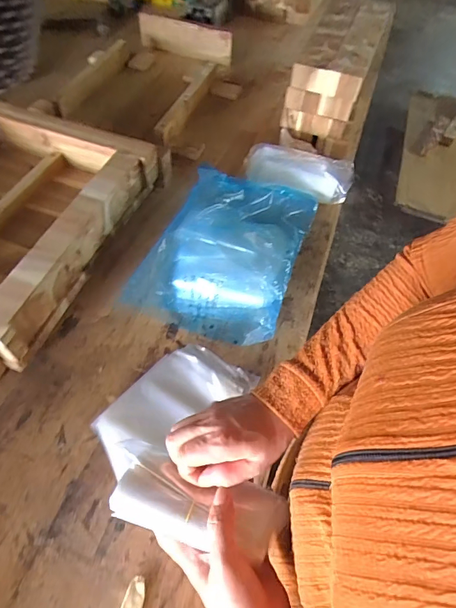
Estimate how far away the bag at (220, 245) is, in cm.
63.4
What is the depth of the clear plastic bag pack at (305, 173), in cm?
72.6
